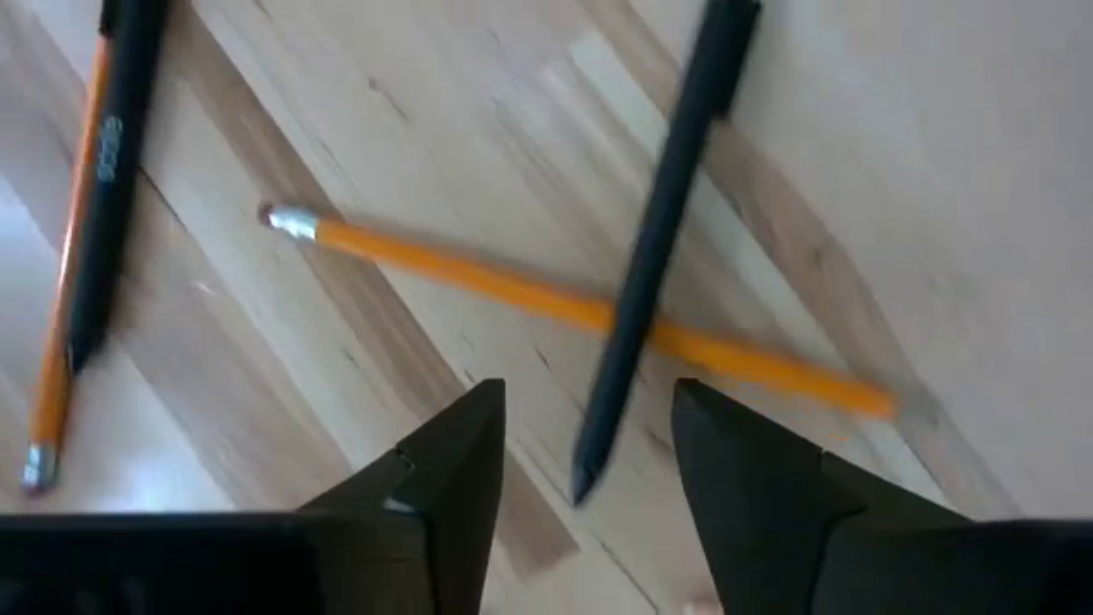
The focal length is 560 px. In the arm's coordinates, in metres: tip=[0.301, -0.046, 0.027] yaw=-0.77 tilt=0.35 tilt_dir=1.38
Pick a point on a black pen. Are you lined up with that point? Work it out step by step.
Black pen: pixel (714, 67)
Going straight down, the gripper lands at: (615, 380)
Gap right in the picture ≈ 0.023 m
Gap up in the picture ≈ 0.077 m
Picture right, in the arm's axes = (cos(yaw), sin(yaw)) = (cos(-0.77), sin(-0.77)) = (0.718, -0.696)
Picture up, in the arm's axes = (-sin(yaw), cos(yaw)) = (0.696, 0.718)
Move = gap right × picture right + gap up × picture up = 0.023 × (0.718, -0.696) + 0.077 × (0.696, 0.718) = (0.070, 0.039) m
Goal = tip + move = (0.301, -0.046) + (0.070, 0.039) = (0.371, -0.007) m
Distance to move = √(0.070² + 0.039²) = 0.080 m
Lined up (within 0.02 m)? 0.080 ≥ 0.02, so no
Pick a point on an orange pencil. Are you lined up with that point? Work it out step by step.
Orange pencil: pixel (726, 357)
Going straight down, the gripper lands at: (615, 380)
Gap right in the picture ≈ 0.028 m
Gap up in the picture ≈ 0.006 m
Picture right, in the arm's axes = (cos(yaw), sin(yaw)) = (cos(-0.77), sin(-0.77)) = (0.718, -0.696)
Picture up, in the arm's axes = (-sin(yaw), cos(yaw)) = (0.696, 0.718)
Move = gap right × picture right + gap up × picture up = 0.028 × (0.718, -0.696) + 0.006 × (0.696, 0.718) = (0.024, -0.015) m
Goal = tip + move = (0.301, -0.046) + (0.024, -0.015) = (0.325, -0.061) m
Distance to move = √(0.024² + (-0.015)²) = 0.028 m
Lined up (within 0.02 m)? 0.028 ≥ 0.02, so no
